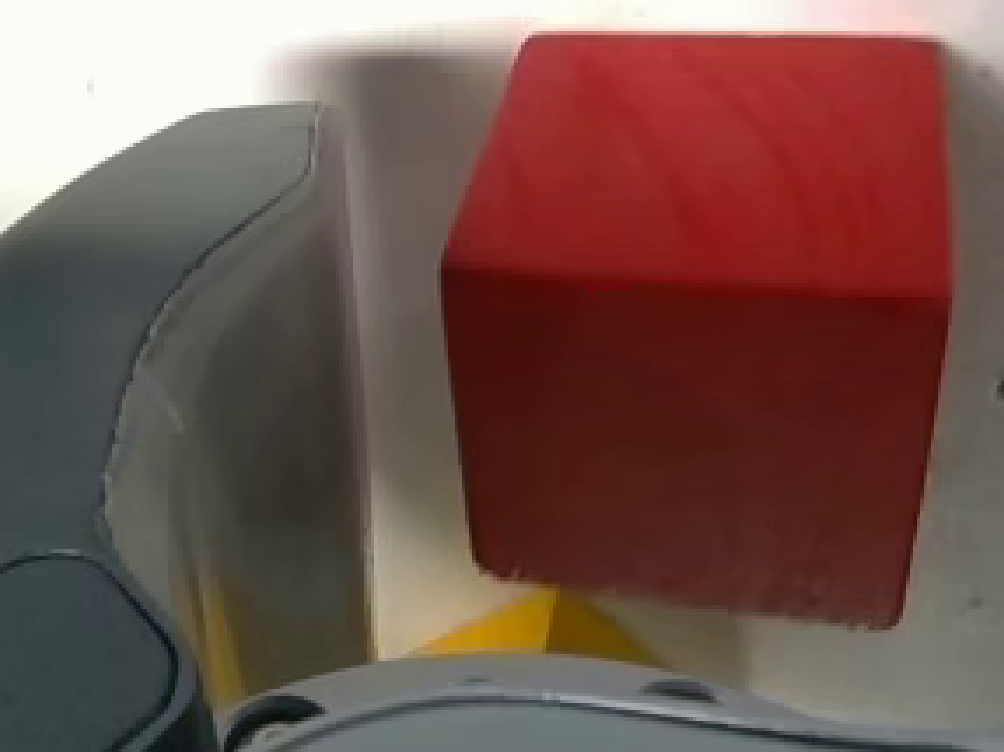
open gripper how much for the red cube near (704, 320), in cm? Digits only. 3.8
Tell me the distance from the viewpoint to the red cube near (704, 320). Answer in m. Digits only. 0.106
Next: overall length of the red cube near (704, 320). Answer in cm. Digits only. 5.4
